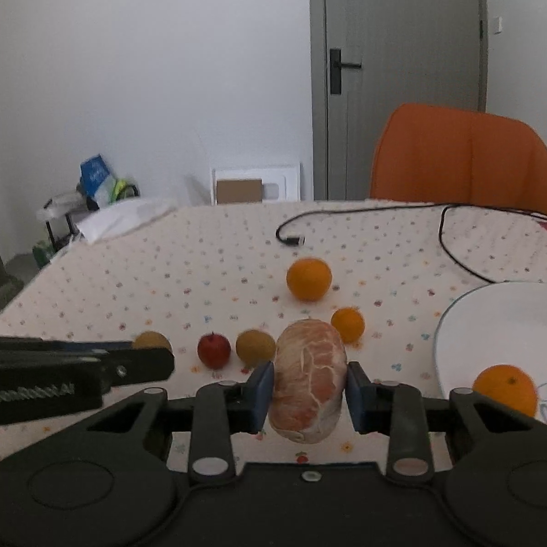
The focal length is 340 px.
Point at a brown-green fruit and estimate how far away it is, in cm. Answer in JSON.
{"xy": [255, 346], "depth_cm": 22.2}
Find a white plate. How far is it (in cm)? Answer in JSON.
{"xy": [531, 323], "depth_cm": 23.0}
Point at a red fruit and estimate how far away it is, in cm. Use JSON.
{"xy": [213, 349], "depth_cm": 22.2}
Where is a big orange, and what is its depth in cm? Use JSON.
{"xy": [308, 278], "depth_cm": 28.2}
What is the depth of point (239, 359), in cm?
23.7
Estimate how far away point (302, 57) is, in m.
1.361
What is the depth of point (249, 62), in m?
1.376
